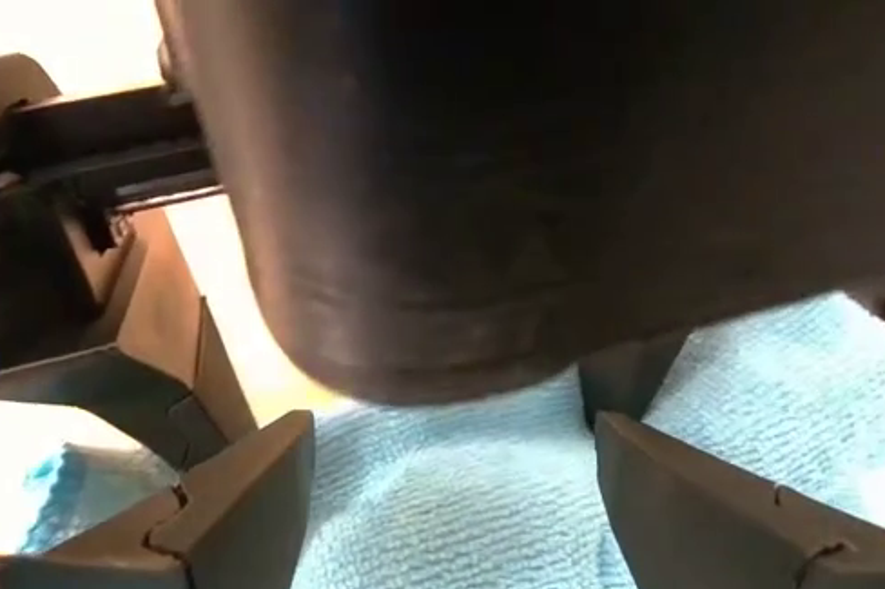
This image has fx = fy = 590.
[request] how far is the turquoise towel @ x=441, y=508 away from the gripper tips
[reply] approximately 14 millimeters
